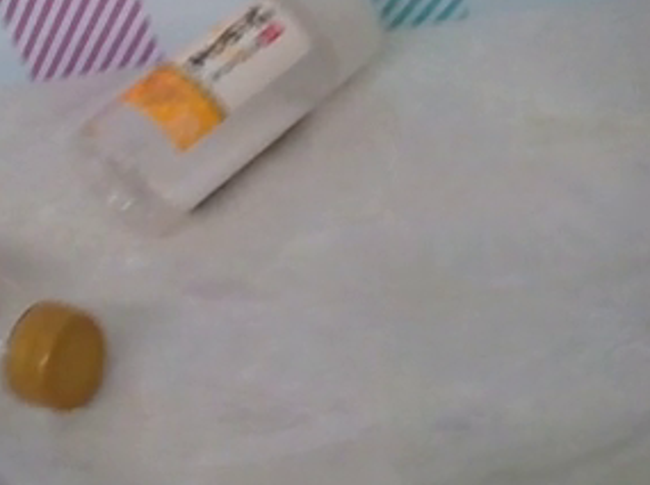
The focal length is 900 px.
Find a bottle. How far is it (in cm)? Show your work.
Position in the image: (215, 105)
Endpoints: (194, 42), (273, 140)
Apparent size = sqrt((273 - 194)^2 + (140 - 42)^2) = 126 px
Actual size ≈ 5.5 cm
Distance from the camera = focal length * actual size / apparent size = 900 * 5.5 / 126 = 39.3 cm
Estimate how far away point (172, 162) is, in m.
0.377
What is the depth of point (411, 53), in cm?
45.1
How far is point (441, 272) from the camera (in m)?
0.348
